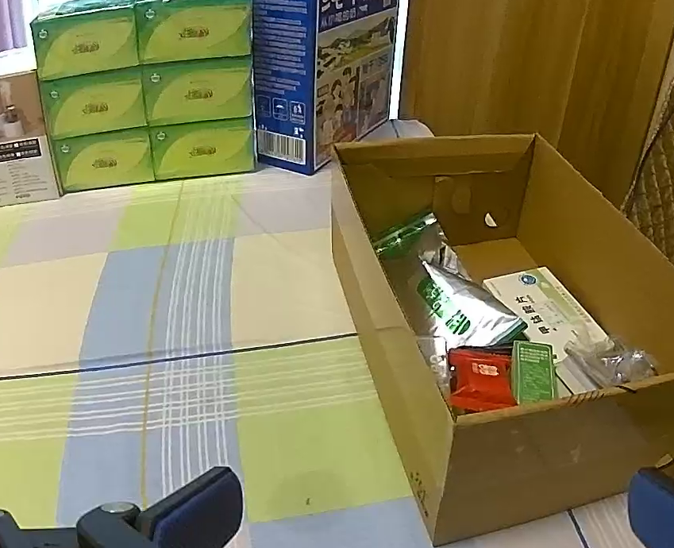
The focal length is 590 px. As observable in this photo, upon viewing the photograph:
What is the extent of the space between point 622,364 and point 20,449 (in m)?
0.48

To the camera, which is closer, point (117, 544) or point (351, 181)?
point (117, 544)

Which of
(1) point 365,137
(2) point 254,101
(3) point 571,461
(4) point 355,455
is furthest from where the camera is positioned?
(1) point 365,137

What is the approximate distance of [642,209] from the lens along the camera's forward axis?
942 mm

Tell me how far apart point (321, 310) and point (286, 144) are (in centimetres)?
28.5

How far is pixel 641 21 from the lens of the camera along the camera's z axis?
86.7cm

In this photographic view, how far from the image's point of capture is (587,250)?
50.7cm

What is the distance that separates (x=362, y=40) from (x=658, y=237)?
59.2cm

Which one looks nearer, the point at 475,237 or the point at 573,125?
the point at 475,237

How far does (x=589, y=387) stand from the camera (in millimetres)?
392

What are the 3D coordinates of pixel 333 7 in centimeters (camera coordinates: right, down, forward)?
(-1.4, -31.9, 66.2)

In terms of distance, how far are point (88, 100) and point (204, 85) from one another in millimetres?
147

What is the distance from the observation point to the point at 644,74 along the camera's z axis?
3.062ft

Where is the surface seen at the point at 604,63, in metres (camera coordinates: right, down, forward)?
(0.448, -0.379, 0.910)

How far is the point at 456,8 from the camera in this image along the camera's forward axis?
81.5cm

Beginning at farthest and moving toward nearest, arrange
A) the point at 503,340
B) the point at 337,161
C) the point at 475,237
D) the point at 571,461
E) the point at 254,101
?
the point at 254,101, the point at 475,237, the point at 337,161, the point at 503,340, the point at 571,461

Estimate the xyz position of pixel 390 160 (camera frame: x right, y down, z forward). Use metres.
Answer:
(0.049, -0.109, 0.560)

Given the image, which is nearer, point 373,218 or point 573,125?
point 373,218

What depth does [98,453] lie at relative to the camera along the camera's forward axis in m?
0.43

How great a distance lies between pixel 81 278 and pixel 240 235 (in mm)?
184

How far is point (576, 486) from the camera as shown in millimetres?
351

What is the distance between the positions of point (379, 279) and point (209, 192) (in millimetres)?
405

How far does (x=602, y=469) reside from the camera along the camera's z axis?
1.131ft
